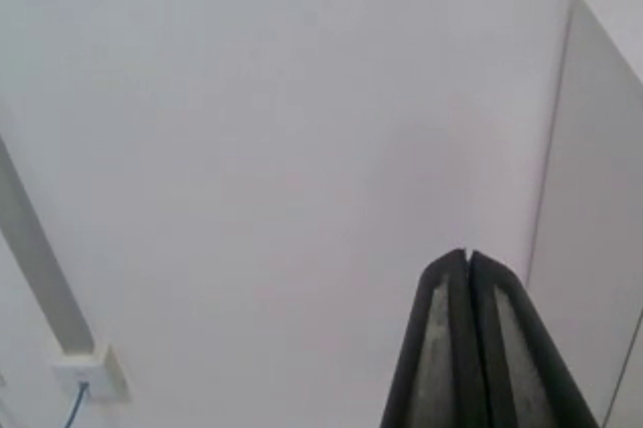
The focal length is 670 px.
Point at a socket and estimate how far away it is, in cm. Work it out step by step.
Position in the image: (94, 368)
Endpoints: (62, 386), (121, 371)
Size in the image = sqrt((121 - 62)^2 + (386 - 371)^2) = 61 px
True size: about 8.0 cm
Depth = focal length * true size / size in the image = 670 * 8.0 / 61 = 87.9 cm
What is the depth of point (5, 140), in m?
0.650
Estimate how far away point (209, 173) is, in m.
0.688
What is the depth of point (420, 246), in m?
0.770
